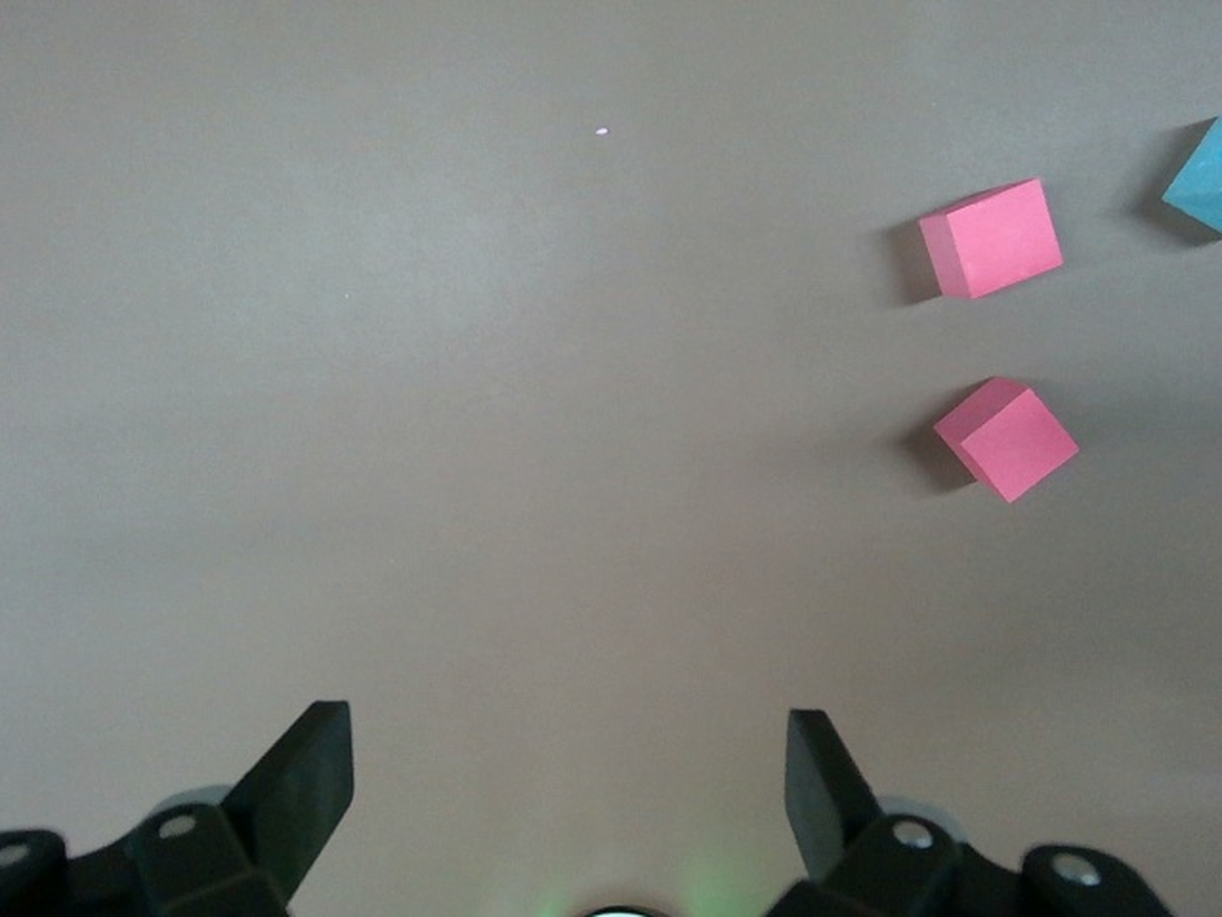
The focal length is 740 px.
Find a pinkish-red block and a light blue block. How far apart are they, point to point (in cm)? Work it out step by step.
Pinkish-red block: at (1003, 430), depth ≈ 51.3 cm
Light blue block: at (1194, 191), depth ≈ 49.2 cm
Offset in the image plane ≈ 19.7 cm
Depth offset = 51.3 - 49.2 = 2.1 cm
Distance = sqrt(offset in the image plane^2 + depth offset^2) = sqrt(19.7^2 + 2.1^2) = 19.8 cm
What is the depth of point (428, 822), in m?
0.702
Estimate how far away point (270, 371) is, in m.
0.601
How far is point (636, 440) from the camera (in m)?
0.595
